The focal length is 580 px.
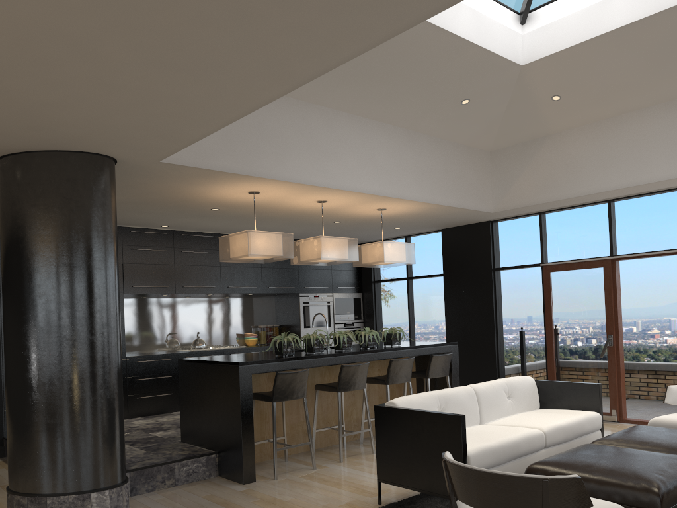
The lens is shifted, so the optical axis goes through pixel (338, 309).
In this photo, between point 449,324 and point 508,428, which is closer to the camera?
point 508,428

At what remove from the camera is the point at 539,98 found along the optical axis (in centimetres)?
647

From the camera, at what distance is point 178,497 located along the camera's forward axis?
481 cm

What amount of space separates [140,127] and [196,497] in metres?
2.90

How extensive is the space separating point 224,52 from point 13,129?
185 centimetres

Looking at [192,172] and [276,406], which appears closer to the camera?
[192,172]

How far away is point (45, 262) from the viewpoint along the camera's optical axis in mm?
4279

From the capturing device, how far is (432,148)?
6992 mm

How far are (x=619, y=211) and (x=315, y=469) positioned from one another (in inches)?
190

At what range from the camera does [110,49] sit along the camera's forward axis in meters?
2.77

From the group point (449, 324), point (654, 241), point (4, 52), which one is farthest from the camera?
point (449, 324)

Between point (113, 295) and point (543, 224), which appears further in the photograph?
point (543, 224)

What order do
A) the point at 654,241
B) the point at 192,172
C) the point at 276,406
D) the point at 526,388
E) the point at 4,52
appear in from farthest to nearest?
1. the point at 654,241
2. the point at 276,406
3. the point at 526,388
4. the point at 192,172
5. the point at 4,52

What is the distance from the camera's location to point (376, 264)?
729 centimetres

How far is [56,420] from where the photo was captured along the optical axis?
427 centimetres

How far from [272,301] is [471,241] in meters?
3.47

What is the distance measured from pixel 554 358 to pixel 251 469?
4520 millimetres

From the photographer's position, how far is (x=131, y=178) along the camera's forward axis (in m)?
5.18

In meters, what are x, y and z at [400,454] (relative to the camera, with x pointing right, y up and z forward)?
(0.45, -1.05, 4.22)

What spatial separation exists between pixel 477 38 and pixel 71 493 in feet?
17.0

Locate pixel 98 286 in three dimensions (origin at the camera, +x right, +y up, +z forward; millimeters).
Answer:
(-1803, 180, 4391)

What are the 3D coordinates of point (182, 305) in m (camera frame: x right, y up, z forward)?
(-2.37, 0.07, 8.87)

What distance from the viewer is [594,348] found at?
24.0 feet
